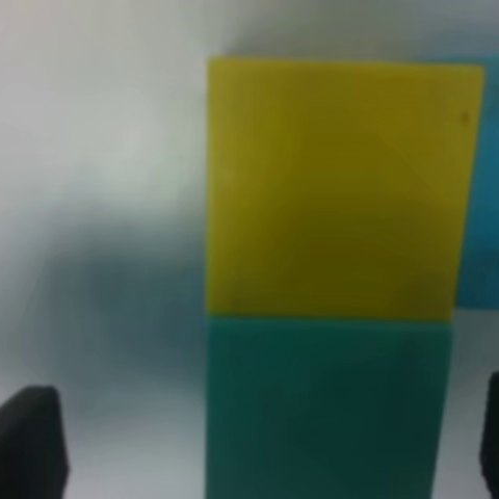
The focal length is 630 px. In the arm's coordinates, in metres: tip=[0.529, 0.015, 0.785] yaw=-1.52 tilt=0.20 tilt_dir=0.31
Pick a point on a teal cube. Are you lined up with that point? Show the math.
Teal cube: at (326, 412)
Where the gripper would land: (258, 407)
Gap right in the image ~ 0.012 m
Gap up in the image ~ 0.003 m
Image right, in the arm's axes = (cos(yaw), sin(yaw)) = (cos(-1.52), sin(-1.52)) = (0.051, -0.999)
Image up, in the arm's axes = (-sin(yaw), cos(yaw)) = (0.999, 0.051)
Move = gap right * image right + gap up * image up = 0.012 * (0.051, -0.999) + 0.003 * (0.999, 0.051) = (0.004, -0.012) m
Target = tip + move = (0.529, 0.015) + (0.004, -0.012) = (0.533, 0.003) m
Length of the move = sqrt(0.004**2 + (-0.012)**2) = 0.013 m
Lined up (within 0.02 m)? 0.013 < 0.02, so yes
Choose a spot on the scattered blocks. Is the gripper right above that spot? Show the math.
Scattered blocks: at (332, 280)
Where the gripper would land: (258, 407)
Gap right in the image ~ 0.011 m
Gap up in the image ~ 0.027 m
Image right, in the arm's axes = (cos(yaw), sin(yaw)) = (cos(-1.52), sin(-1.52)) = (0.051, -0.999)
Image up, in the arm's axes = (-sin(yaw), cos(yaw)) = (0.999, 0.051)
Move = gap right * image right + gap up * image up = 0.011 * (0.051, -0.999) + 0.027 * (0.999, 0.051) = (0.028, -0.010) m
Target = tip + move = (0.529, 0.015) + (0.028, -0.010) = (0.557, 0.005) m
Length of the move = sqrt(0.028**2 + (-0.010)**2) = 0.030 m
Lined up (within 0.02 m)? 0.030 >= 0.02, so no
